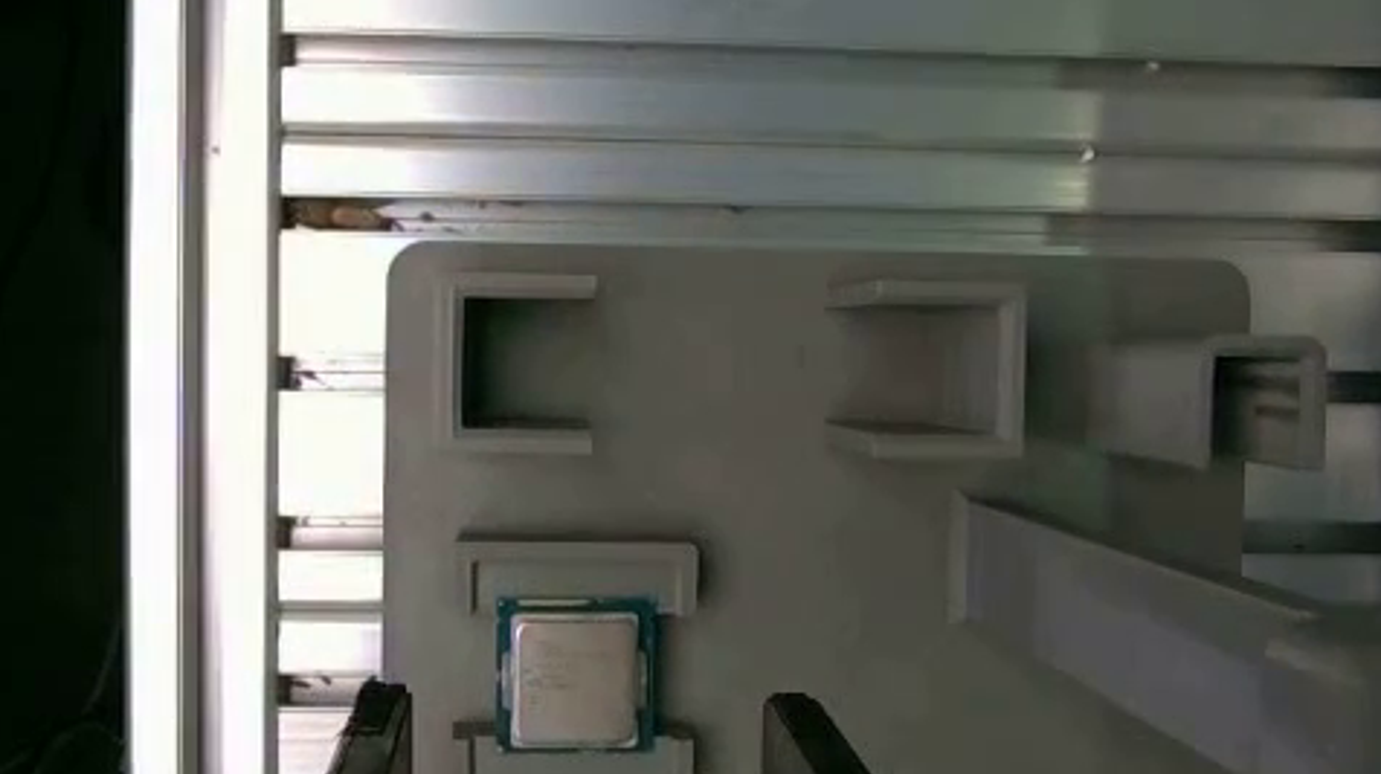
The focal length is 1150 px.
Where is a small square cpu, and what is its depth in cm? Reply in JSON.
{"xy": [575, 679], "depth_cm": 27.1}
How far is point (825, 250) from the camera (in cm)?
28.4
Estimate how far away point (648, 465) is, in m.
0.283
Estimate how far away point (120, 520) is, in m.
1.117
